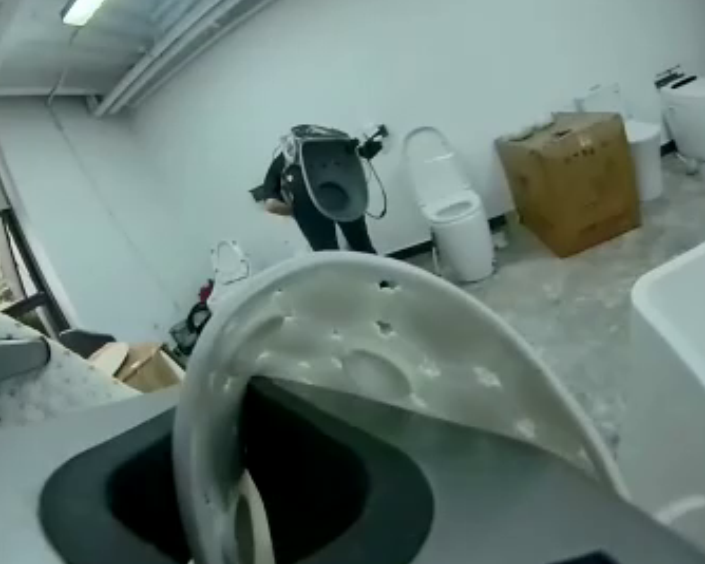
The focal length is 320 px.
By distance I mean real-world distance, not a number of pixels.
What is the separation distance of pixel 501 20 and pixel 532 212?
4.670 feet

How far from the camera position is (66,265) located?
1812 millimetres

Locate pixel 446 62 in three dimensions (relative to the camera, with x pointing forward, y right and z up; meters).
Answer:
(2.135, 0.812, 1.587)

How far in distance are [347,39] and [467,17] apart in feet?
3.093

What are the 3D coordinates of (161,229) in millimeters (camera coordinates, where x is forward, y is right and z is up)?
(2768, -1899, 496)

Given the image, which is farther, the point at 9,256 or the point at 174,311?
the point at 174,311

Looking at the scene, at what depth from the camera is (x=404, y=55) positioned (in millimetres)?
2140

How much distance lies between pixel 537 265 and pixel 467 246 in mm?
456

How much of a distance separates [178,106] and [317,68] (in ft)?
4.762

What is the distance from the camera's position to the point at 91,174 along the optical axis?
2.083m

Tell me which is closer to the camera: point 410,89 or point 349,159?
point 349,159

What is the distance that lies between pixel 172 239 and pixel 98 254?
0.865 meters

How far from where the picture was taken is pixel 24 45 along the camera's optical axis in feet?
3.463

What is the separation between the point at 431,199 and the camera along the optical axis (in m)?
2.314

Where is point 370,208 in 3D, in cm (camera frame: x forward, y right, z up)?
(270.6, 16.6, 61.4)

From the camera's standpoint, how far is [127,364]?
1.098m

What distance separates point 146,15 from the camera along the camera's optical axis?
1693 mm

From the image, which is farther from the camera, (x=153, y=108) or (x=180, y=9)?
(x=153, y=108)

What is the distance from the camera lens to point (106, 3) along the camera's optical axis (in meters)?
1.289

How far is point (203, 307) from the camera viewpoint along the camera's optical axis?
2909 mm

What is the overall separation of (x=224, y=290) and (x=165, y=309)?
2.059 ft
